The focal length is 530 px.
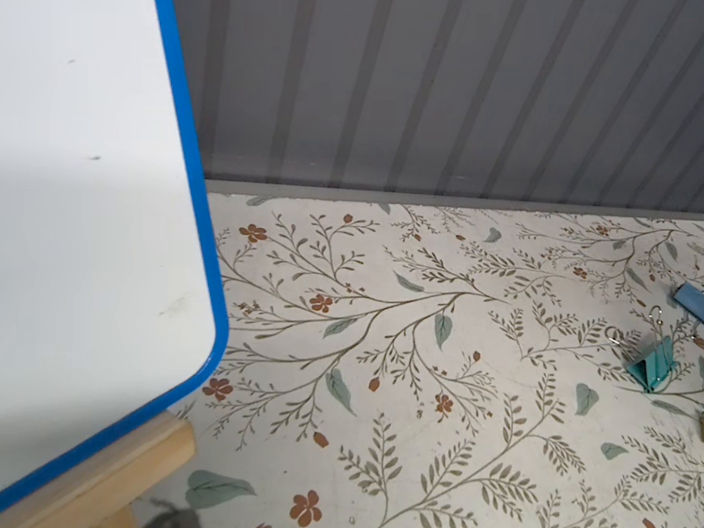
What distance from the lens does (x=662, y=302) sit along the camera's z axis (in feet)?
1.580

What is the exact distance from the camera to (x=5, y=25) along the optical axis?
15.1cm

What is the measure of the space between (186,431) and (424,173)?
0.371 m

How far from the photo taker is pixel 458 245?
46.6 cm

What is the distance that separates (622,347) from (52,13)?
0.429 meters

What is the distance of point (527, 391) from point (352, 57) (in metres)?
0.276

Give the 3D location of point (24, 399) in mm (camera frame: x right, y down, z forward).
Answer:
(-95, 37, 184)

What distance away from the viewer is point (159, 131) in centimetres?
18.5

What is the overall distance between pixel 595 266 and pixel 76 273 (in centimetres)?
45.1

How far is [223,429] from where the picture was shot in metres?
0.311

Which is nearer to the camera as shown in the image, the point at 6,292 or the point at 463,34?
the point at 6,292

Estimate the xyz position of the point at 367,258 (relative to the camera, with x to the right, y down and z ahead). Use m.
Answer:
(0.017, -0.005, 0.426)

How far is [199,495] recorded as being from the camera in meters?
0.285

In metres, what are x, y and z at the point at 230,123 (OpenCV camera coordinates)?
(-0.092, -0.106, 0.445)

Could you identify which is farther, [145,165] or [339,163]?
[339,163]

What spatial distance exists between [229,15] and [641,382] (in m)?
0.406

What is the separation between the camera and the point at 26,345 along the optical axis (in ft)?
0.587

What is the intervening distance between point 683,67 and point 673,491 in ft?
1.297

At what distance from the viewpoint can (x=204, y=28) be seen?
39.0 cm

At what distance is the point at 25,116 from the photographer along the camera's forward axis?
161mm

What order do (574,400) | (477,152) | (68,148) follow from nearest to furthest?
(68,148), (574,400), (477,152)

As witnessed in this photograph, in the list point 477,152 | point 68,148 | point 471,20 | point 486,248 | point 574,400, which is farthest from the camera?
point 477,152

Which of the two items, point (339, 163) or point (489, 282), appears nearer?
point (489, 282)
